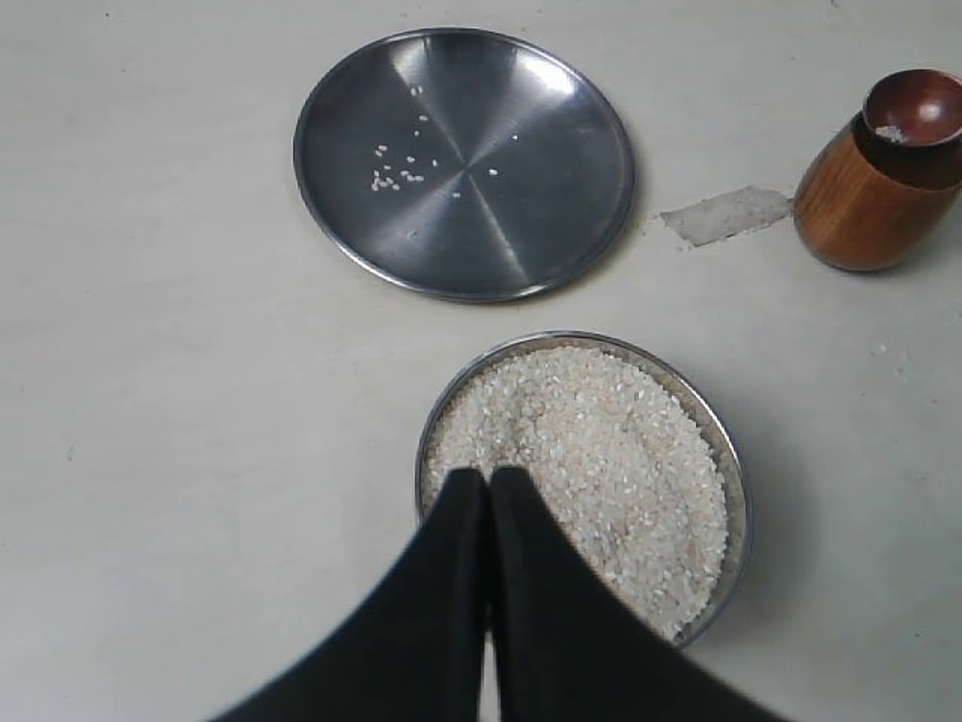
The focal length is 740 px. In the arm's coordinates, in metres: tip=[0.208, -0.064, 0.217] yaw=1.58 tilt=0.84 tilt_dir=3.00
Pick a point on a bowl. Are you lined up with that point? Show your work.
Bowl: at (913, 106)
Where the gripper would land if lowered vertically: (392, 637)
Gap right in the picture ≈ 0.255 m
Gap up in the picture ≈ 0.262 m
Picture right, in the arm's axes = (cos(yaw), sin(yaw)) = (cos(1.58), sin(1.58)) = (-0.009, 1.000)
Picture up, in the arm's axes = (-sin(yaw), cos(yaw)) = (-1.000, -0.009)
Move = gap right * picture right + gap up * picture up = 0.255 * (-0.009, 1.000) + 0.262 * (-1.000, -0.009) = (-0.264, 0.253) m
New position = tip + move = (0.208, -0.064) + (-0.264, 0.253) = (-0.056, 0.189) m
Length of the move = sqrt((-0.264)^2 + 0.253^2) = 0.366 m
Lined up (within 0.02 m)? 0.366 >= 0.02, so no
